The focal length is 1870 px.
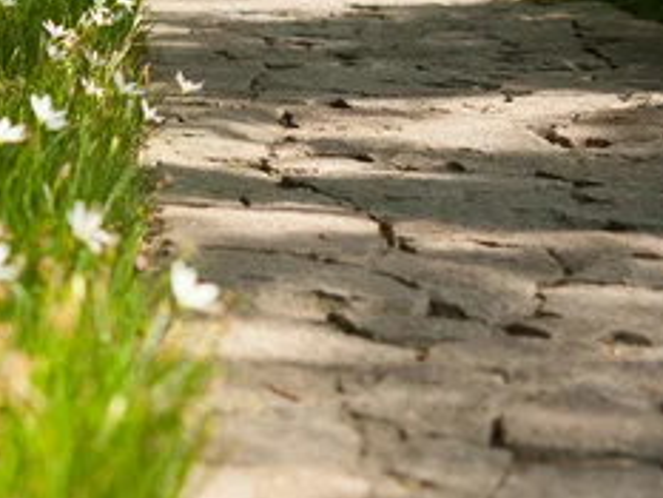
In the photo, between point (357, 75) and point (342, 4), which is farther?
point (342, 4)

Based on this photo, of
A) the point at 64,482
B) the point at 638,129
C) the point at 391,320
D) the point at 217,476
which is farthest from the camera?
the point at 638,129

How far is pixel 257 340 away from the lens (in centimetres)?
368

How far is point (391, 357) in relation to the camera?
3.68 m

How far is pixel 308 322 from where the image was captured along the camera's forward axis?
3853 mm

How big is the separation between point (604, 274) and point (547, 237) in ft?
1.25

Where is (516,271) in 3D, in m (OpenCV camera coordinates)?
(0.43, 0.05, 4.42)

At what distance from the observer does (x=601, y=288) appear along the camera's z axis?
430cm

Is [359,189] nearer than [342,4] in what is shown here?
Yes

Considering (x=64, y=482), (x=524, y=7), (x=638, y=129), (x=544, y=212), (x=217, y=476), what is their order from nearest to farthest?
(x=64, y=482) < (x=217, y=476) < (x=544, y=212) < (x=638, y=129) < (x=524, y=7)

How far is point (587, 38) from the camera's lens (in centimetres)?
870

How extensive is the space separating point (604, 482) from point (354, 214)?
2.00 meters

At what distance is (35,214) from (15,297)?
2.04ft

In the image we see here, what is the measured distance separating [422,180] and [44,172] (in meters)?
1.80

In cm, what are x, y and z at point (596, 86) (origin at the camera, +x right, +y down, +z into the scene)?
(103, -64, 734)

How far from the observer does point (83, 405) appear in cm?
251

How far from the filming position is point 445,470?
3.06 m

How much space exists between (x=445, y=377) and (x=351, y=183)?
6.21 feet

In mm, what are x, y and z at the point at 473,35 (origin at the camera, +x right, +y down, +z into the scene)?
(675, -1014, 8879)

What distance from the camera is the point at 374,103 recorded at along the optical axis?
687cm

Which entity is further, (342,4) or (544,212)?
(342,4)

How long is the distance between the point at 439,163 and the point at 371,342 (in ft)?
6.73

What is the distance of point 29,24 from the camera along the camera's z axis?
620 centimetres
